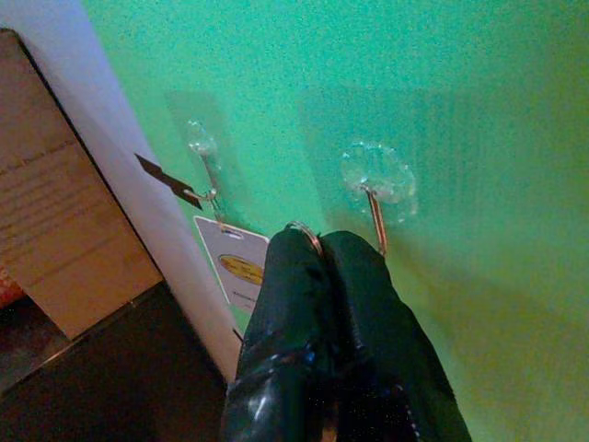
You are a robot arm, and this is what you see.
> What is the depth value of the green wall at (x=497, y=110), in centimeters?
~7.2 centimeters.
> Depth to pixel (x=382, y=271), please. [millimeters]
~80 millimeters.
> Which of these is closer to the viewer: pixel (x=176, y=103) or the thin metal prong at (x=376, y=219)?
The thin metal prong at (x=376, y=219).
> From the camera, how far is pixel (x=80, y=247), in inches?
~20.6 inches.
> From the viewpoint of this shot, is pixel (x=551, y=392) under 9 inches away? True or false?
True.
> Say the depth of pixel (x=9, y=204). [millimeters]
~464 millimeters.
